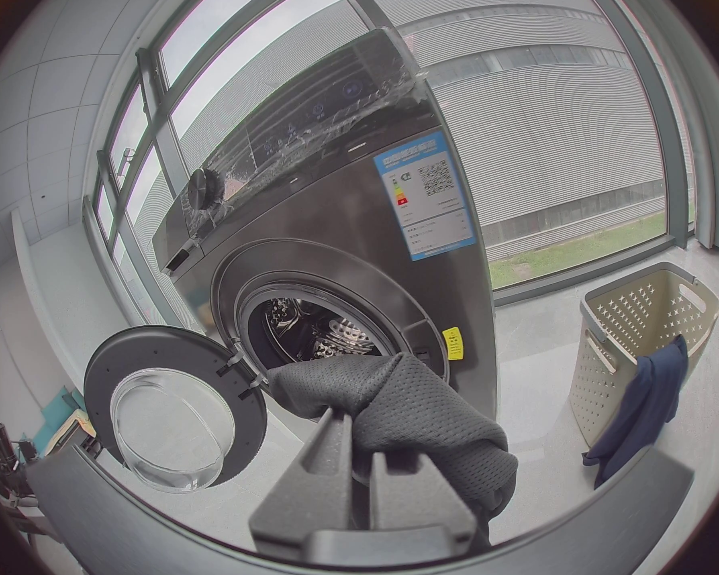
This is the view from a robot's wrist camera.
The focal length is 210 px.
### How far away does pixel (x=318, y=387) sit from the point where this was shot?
8.7 cm or so.

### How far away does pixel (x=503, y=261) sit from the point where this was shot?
89.3 cm or so.

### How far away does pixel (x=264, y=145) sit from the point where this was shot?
18.1 cm or so.

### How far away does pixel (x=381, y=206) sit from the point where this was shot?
19.0 cm or so.

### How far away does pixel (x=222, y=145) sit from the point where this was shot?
19.9 cm or so.

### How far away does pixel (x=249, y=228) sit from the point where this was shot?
24.2 cm or so.

